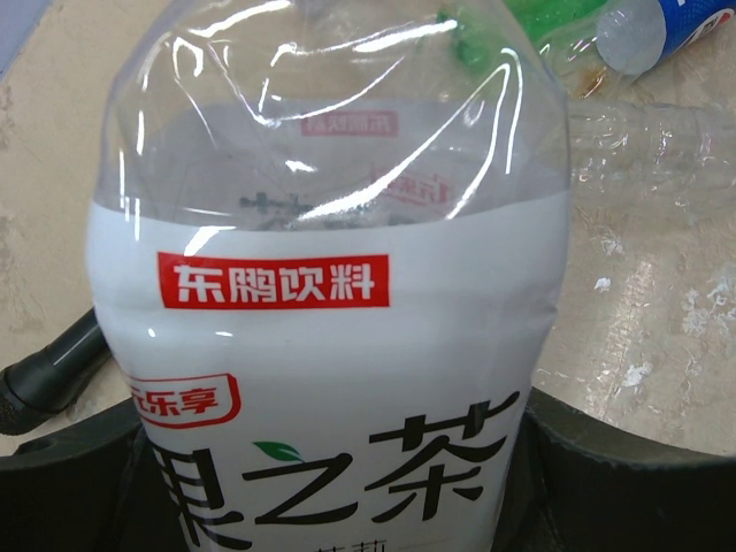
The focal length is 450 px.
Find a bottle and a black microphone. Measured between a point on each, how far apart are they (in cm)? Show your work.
Bottle: at (328, 235), depth ≈ 5.2 cm
Black microphone: at (41, 384), depth ≈ 31.2 cm
Gap across the image ≈ 24.3 cm
Depth gap = 31.2 − 5.2 = 26.0 cm
Total distance = √(gap across the image² + depth gap²) = √(24.3² + 26.0²) = 35.6 cm
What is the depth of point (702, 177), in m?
0.290
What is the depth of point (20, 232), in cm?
39.9
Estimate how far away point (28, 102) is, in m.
0.437
